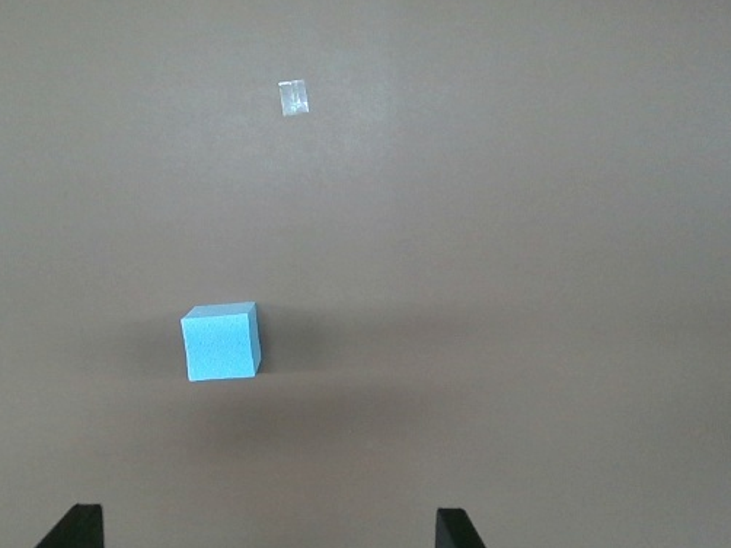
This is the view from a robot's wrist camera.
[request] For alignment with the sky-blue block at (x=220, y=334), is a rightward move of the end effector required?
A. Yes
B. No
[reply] B.
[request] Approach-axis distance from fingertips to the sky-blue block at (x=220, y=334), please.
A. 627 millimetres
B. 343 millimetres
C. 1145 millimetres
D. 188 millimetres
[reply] B.
